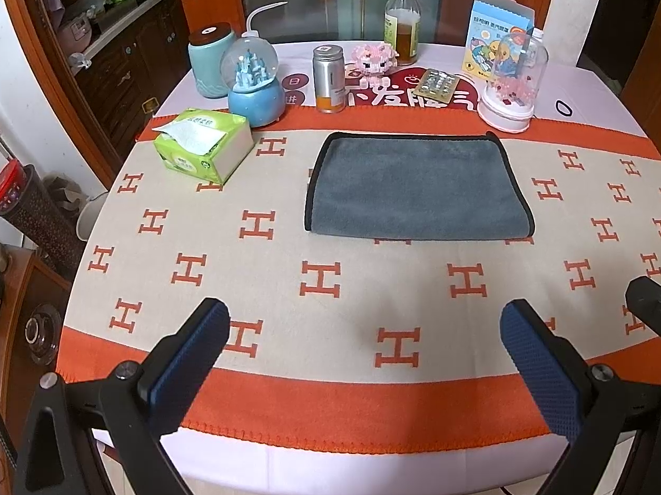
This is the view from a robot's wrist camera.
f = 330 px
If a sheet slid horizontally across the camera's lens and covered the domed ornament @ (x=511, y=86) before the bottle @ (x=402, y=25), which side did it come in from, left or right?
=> right
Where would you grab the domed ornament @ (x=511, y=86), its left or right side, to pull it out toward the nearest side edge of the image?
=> right
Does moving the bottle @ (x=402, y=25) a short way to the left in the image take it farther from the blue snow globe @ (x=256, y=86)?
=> no
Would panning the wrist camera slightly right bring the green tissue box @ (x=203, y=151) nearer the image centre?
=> no
